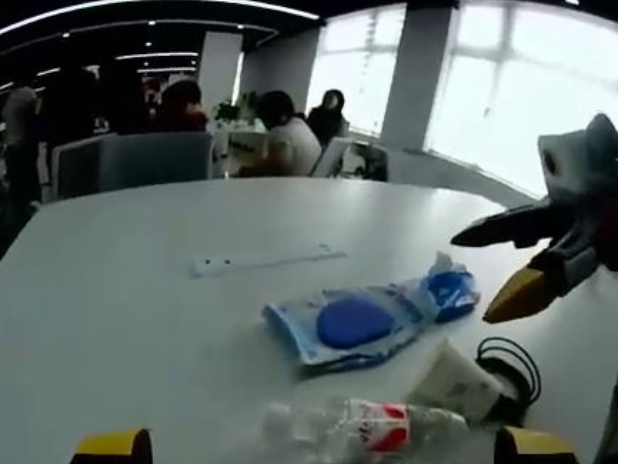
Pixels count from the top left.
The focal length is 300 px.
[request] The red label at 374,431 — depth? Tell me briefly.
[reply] 18.9 cm.
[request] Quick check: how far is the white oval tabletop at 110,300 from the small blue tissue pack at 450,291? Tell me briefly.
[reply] I'd say 52.2 cm.
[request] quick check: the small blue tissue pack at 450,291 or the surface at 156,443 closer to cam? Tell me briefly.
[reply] The surface at 156,443, by the look of it.
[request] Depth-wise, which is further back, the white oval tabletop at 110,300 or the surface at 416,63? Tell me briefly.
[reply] The surface at 416,63 is further.
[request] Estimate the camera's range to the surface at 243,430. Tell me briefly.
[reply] Roughly 22.7 cm from the viewpoint.
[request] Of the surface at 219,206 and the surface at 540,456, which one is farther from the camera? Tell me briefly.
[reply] That's the surface at 219,206.
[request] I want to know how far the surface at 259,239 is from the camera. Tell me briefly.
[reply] That's 58.7 cm.
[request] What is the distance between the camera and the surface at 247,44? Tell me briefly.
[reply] Maybe 543.8 cm.
